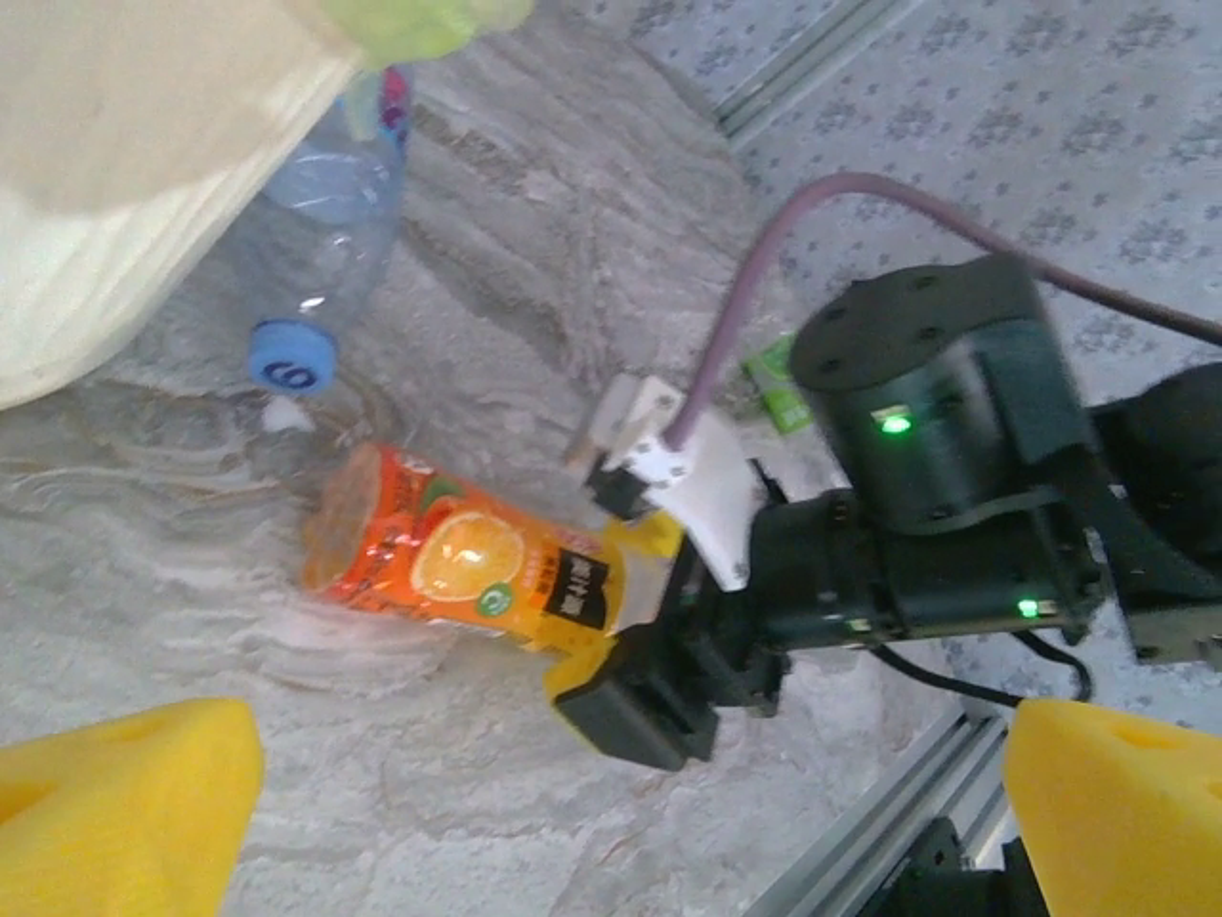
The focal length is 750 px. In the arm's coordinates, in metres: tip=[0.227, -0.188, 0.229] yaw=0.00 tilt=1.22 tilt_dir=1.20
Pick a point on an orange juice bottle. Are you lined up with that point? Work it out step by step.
Orange juice bottle: pixel (447, 560)
Spot straight below the gripper: (124, 879)
Gap right in the picture ≈ 0.058 m
Gap up in the picture ≈ 0.106 m
Picture right, in the arm's axes = (cos(yaw), sin(yaw)) = (cos(0.00), sin(0.00)) = (1.000, 0.000)
Picture up, in the arm's axes = (-sin(yaw), cos(yaw)) = (0.000, 1.000)
Move = gap right × picture right + gap up × picture up = 0.058 × (1.000, 0.000) + 0.106 × (0.000, 1.000) = (0.058, 0.106) m
Goal = tip + move = (0.227, -0.188) + (0.058, 0.106) = (0.285, -0.082) m
Length of the move = √(0.058² + 0.106²) = 0.121 m
Lined up (within 0.02 m)? 0.121 ≥ 0.02, so no
